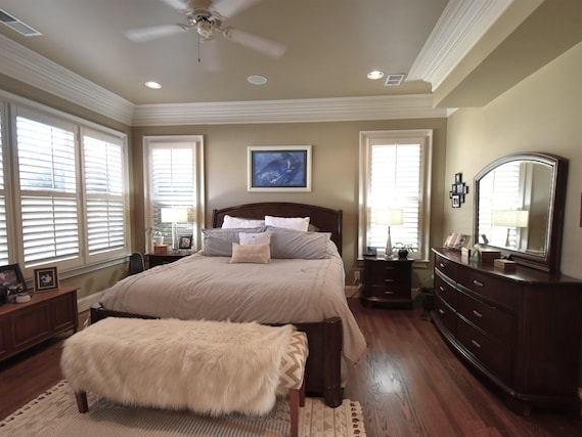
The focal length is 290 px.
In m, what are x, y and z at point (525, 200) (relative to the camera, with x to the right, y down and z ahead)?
(1.97, -0.16, 2.39)

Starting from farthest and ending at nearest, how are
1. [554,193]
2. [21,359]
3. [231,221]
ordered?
[231,221] > [21,359] > [554,193]

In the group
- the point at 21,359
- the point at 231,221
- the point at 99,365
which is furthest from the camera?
the point at 231,221

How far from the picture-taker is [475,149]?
128 inches

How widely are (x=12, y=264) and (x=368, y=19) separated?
12.8 ft

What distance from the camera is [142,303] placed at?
2.20 m

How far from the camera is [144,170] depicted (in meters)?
4.54

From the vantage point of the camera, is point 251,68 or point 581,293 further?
point 251,68

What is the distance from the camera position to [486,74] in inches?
92.6

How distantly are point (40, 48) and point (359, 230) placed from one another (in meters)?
4.14

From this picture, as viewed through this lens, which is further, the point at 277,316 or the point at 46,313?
the point at 46,313

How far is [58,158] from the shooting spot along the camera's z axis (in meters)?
3.32

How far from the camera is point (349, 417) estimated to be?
1881mm

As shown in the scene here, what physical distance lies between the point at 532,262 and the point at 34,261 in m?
4.71

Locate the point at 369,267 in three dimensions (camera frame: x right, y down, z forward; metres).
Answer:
(1.06, 0.66, 3.84)

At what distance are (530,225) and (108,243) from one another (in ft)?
15.9

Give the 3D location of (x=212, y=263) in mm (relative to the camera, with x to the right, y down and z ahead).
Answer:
(-822, 470, 2998)

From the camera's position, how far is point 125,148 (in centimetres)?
440

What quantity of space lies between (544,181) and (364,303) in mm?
2451

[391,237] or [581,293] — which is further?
[391,237]

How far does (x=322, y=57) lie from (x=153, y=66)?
5.99 feet

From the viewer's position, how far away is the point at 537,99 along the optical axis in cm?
231

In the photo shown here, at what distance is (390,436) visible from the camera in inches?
68.3
